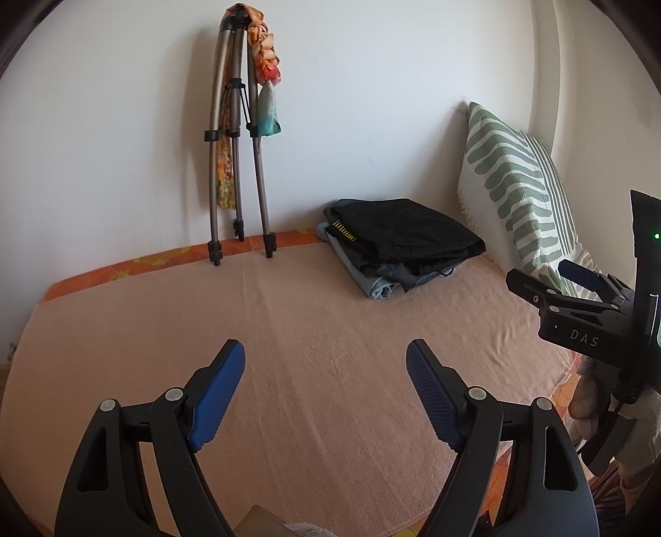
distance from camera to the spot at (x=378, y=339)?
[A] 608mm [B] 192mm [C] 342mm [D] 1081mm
C
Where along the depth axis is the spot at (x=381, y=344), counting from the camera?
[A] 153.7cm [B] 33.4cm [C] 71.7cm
B
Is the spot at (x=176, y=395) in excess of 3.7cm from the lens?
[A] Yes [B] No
A
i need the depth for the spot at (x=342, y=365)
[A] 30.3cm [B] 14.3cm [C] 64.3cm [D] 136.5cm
A
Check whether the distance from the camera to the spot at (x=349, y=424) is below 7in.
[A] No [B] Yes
A
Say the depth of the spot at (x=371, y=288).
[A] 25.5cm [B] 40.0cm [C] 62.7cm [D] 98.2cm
B
